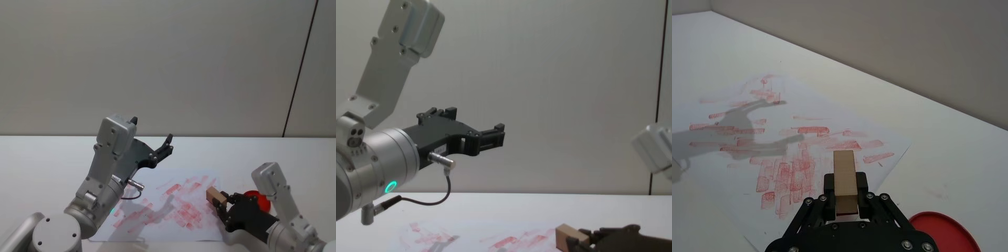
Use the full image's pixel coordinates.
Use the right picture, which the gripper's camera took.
<question>Give me the width of the stamp at (x=845, y=178), please. (in centimeters) Answer in JSON.</question>
<answer>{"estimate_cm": 1.7}</answer>
<question>How far back from the lens is the paper at (x=793, y=157)? (in centimeters) Answer in JSON.</question>
<answer>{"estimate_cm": 24.7}</answer>
<question>What's the biggest dimension of the stamp at (x=845, y=178)? (in centimeters) Answer in JSON.</question>
<answer>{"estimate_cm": 5.0}</answer>
<question>From this vantage point, how far off is the stamp at (x=845, y=178)? (in centimeters) Answer in JSON.</question>
<answer>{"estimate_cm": 15.8}</answer>
<question>In three-dimensional space, how far apart are the stamp at (x=845, y=178) and the paper at (x=793, y=157)? (in centimeters) Answer in JSON.</question>
<answer>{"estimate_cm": 10.7}</answer>
